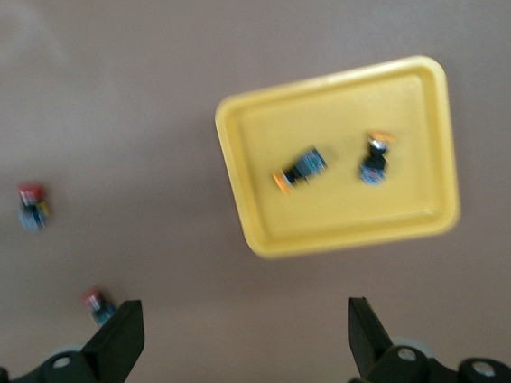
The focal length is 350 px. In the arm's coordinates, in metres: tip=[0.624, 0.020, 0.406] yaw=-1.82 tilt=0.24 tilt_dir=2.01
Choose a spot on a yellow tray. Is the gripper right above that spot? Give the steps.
Yellow tray: pixel (265, 126)
Where the gripper would land: (307, 147)
Error right in the picture ≈ -0.065 m
Error up in the picture ≈ 0.033 m
Picture right, in the arm's axes = (cos(yaw), sin(yaw)) = (cos(-1.82), sin(-1.82)) = (-0.247, -0.969)
Picture up, in the arm's axes = (-sin(yaw), cos(yaw)) = (0.969, -0.247)
Move = error right · picture right + error up · picture up = -0.065 · (-0.247, -0.969) + 0.033 · (0.969, -0.247) = (0.048, 0.055) m
Target = tip + move = (0.624, 0.020) + (0.048, 0.055) = (0.672, 0.075) m
Length of the move = √(0.048² + 0.055²) = 0.073 m
Lined up (within 0.02 m)? 0.073 ≥ 0.02, so no
